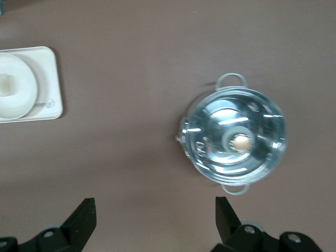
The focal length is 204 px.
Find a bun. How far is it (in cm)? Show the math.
Pixel: (6, 84)
Edges: (5, 74), (5, 95)
Span in pixels = 95 - 74 = 21 px
True span ≈ 6.5 cm
Distance = focal length · true span / span in pixels = 204 · 6.5 / 21 = 63.1 cm
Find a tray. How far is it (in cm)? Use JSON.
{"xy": [49, 79], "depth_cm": 62.0}
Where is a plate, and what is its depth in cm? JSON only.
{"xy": [20, 99], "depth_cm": 63.4}
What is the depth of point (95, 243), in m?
0.702
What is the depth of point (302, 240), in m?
0.092
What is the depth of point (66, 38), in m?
0.603
